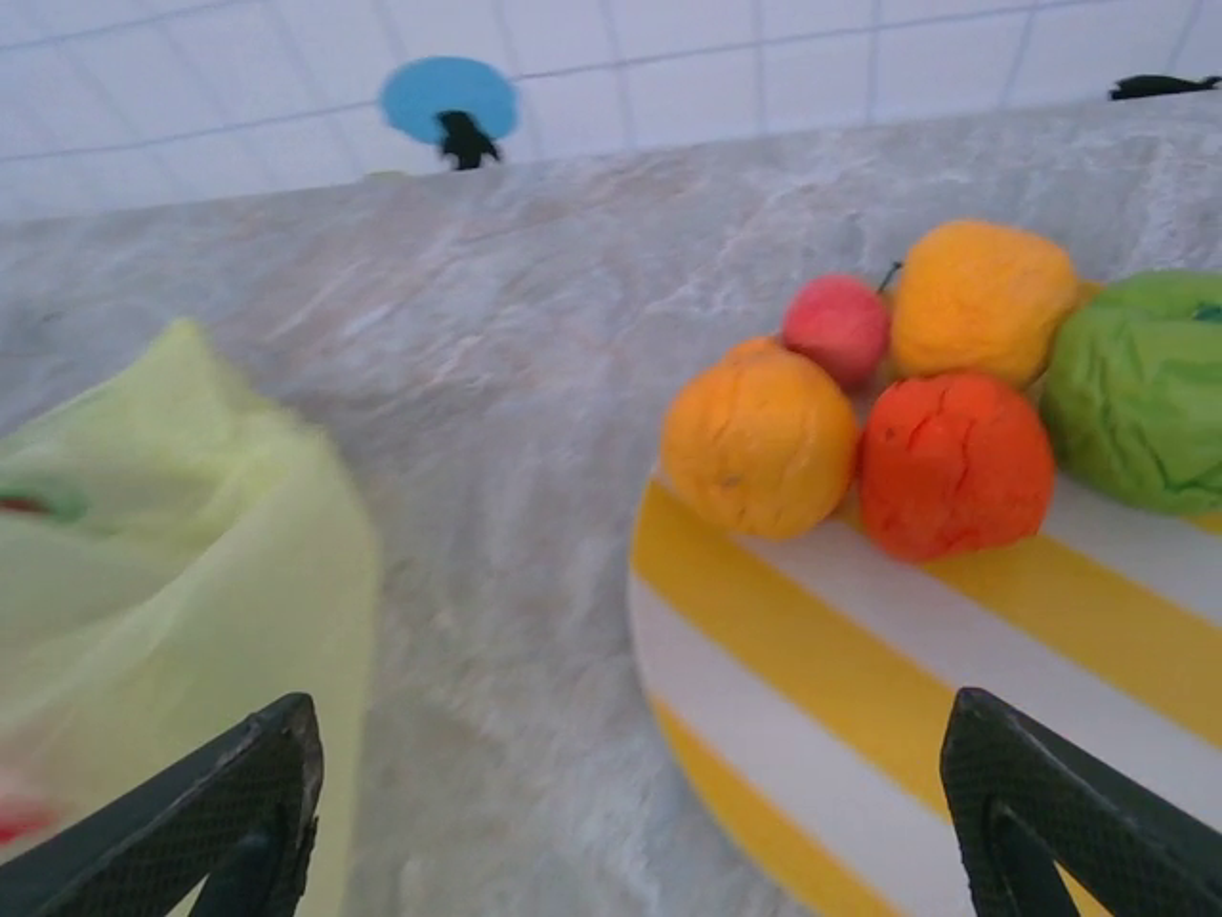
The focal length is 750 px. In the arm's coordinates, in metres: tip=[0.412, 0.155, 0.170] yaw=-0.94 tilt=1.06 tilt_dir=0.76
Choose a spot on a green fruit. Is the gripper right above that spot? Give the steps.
Green fruit: at (1140, 388)
Where the gripper would land: (748, 861)
Gap right in the picture: about 0.127 m
Gap up in the picture: about 0.111 m
Picture right, in the arm's axes = (cos(yaw), sin(yaw)) = (cos(-0.94), sin(-0.94)) = (0.590, -0.808)
Picture up, in the arm's axes = (-sin(yaw), cos(yaw)) = (0.808, 0.590)
Move = gap right * picture right + gap up * picture up = 0.127 * (0.590, -0.808) + 0.111 * (0.808, 0.590) = (0.165, -0.037) m
Goal = tip + move = (0.412, 0.155) + (0.165, -0.037) = (0.577, 0.118) m
Distance to move = sqrt(0.165^2 + (-0.037)^2) = 0.169 m
Lined up (within 0.02 m)? 0.169 >= 0.02, so no
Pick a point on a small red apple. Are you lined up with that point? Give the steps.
Small red apple: at (839, 331)
Where the gripper would land: (748, 861)
Gap right in the picture: about 0.052 m
Gap up in the picture: about 0.168 m
Picture right, in the arm's axes = (cos(yaw), sin(yaw)) = (cos(-0.94), sin(-0.94)) = (0.590, -0.808)
Picture up, in the arm's axes = (-sin(yaw), cos(yaw)) = (0.808, 0.590)
Move = gap right * picture right + gap up * picture up = 0.052 * (0.590, -0.808) + 0.168 * (0.808, 0.590) = (0.166, 0.057) m
Goal = tip + move = (0.412, 0.155) + (0.166, 0.057) = (0.578, 0.212) m
Distance to move = sqrt(0.166^2 + 0.057^2) = 0.176 m
Lined up (within 0.02 m)? 0.176 >= 0.02, so no
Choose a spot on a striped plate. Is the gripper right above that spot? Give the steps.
Striped plate: at (860, 669)
Where the gripper would land: (748, 861)
Gap right in the picture: about 0.041 m
Gap up in the picture: about 0.056 m
Picture right, in the arm's axes = (cos(yaw), sin(yaw)) = (cos(-0.94), sin(-0.94)) = (0.590, -0.808)
Picture up, in the arm's axes = (-sin(yaw), cos(yaw)) = (0.808, 0.590)
Move = gap right * picture right + gap up * picture up = 0.041 * (0.590, -0.808) + 0.056 * (0.808, 0.590) = (0.069, 0.000) m
Goal = tip + move = (0.412, 0.155) + (0.069, 0.000) = (0.481, 0.155) m
Distance to move = sqrt(0.069^2 + 0.000^2) = 0.069 m
Lined up (within 0.02 m)? 0.069 >= 0.02, so no
